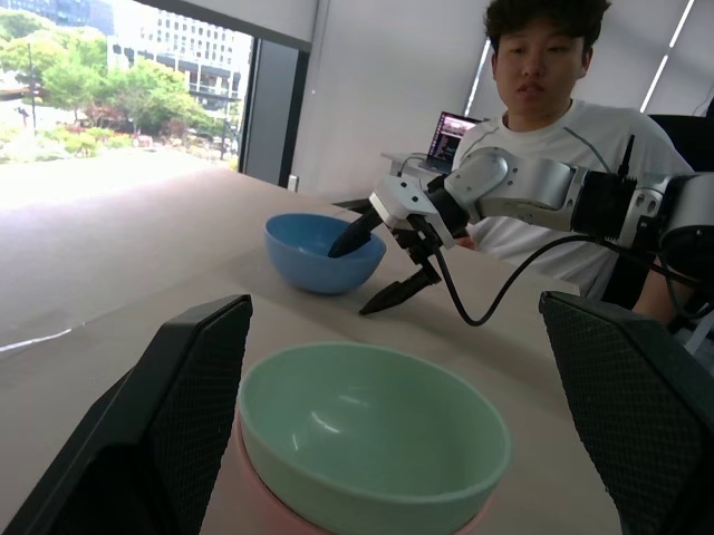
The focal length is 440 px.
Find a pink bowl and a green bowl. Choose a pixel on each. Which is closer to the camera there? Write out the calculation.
Pink bowl: pixel (276, 517), depth ≈ 19.0 cm
Green bowl: pixel (399, 428), depth ≈ 28.0 cm
Compare the depths: 19.0 < 28.0
Answer: pink bowl
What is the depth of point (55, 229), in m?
0.456
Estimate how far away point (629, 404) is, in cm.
7.0
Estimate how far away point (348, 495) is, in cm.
16.4
